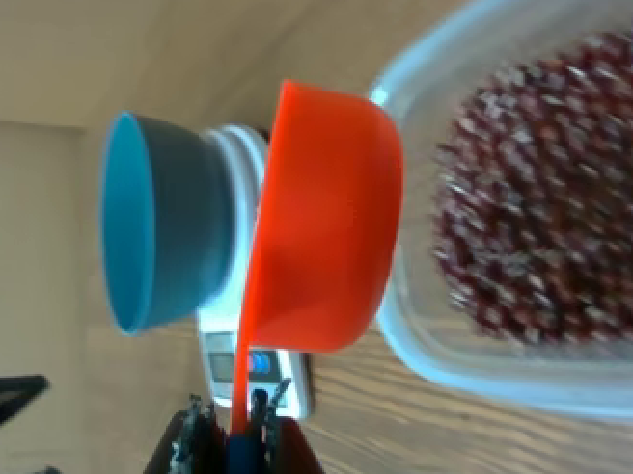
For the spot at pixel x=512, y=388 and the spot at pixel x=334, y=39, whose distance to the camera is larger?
the spot at pixel x=334, y=39
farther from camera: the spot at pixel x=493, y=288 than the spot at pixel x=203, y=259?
no
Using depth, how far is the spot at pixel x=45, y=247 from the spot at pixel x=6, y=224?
around 8.1 cm
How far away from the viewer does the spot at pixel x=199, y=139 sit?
around 44.6 cm
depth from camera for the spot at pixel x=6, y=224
around 107.9 cm
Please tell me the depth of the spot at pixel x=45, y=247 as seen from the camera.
around 112.0 cm
